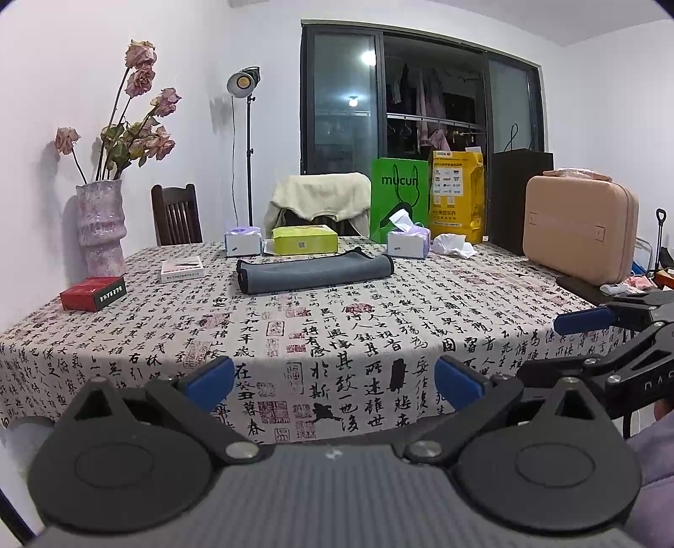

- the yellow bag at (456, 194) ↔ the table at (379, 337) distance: 74.3 cm
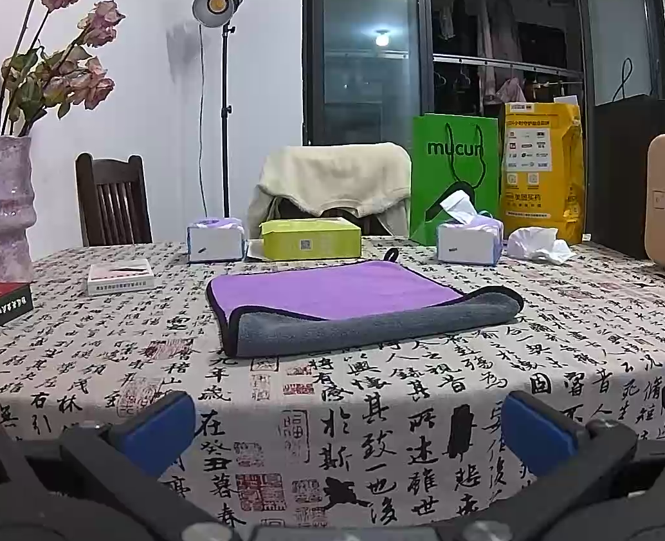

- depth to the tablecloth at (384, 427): 32.6 cm
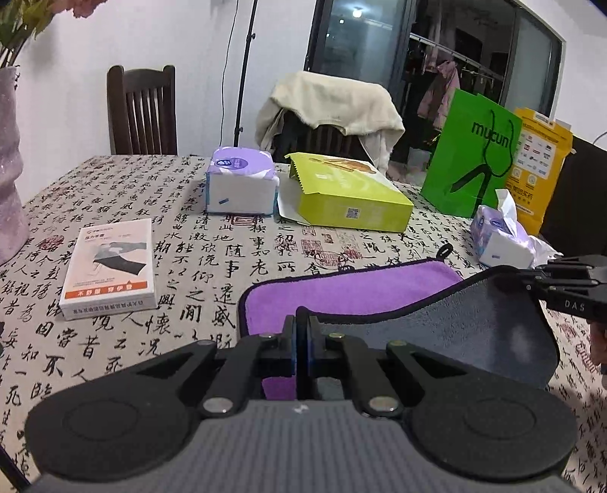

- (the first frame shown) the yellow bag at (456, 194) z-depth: 94.3 cm
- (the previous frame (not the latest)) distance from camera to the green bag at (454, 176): 94.9 cm
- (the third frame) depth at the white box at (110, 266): 22.9 cm
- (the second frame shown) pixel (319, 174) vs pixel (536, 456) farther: pixel (319, 174)
